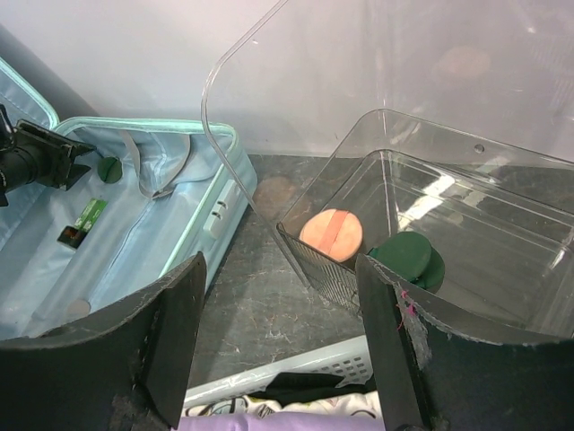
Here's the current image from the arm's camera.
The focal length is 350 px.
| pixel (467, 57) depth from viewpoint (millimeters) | 397 |
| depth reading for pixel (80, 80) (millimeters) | 661 |
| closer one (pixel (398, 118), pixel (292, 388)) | pixel (292, 388) |
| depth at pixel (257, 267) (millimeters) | 512 |
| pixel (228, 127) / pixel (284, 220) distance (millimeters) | 222 |
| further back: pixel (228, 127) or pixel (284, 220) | pixel (228, 127) |
